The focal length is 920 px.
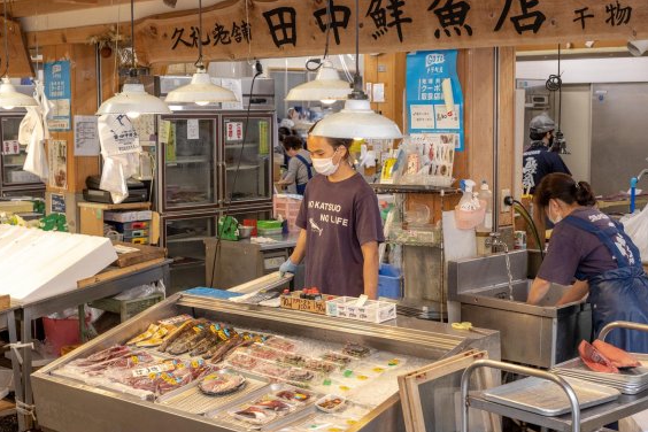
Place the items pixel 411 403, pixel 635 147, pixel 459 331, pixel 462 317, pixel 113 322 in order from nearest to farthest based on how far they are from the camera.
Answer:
1. pixel 411 403
2. pixel 459 331
3. pixel 462 317
4. pixel 113 322
5. pixel 635 147

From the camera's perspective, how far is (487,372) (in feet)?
12.8

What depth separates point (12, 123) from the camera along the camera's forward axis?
13.4 metres

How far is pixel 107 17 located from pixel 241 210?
2731 mm

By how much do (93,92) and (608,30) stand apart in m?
6.10

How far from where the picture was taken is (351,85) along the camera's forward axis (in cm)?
519

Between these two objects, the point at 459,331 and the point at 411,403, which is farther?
the point at 459,331

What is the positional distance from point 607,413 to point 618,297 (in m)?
2.42

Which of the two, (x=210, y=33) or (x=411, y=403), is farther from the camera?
(x=210, y=33)

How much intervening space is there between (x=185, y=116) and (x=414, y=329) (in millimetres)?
6206

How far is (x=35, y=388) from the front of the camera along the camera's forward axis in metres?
4.75

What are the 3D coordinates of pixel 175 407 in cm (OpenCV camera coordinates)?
(-68, 87, 417)

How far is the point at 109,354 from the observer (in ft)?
16.1

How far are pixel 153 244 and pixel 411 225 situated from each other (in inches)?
157

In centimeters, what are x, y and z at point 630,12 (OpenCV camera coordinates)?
(172, -115, 513)

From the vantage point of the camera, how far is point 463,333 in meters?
4.22

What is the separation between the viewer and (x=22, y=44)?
10.1 m

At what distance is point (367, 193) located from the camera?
5.44m

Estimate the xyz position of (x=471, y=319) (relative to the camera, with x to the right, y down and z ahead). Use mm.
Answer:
(968, 682, 6015)

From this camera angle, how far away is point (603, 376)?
3256 mm

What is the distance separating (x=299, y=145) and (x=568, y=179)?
6847 mm

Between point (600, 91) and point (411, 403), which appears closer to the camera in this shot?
point (411, 403)

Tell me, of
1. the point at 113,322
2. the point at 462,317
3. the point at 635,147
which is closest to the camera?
the point at 462,317
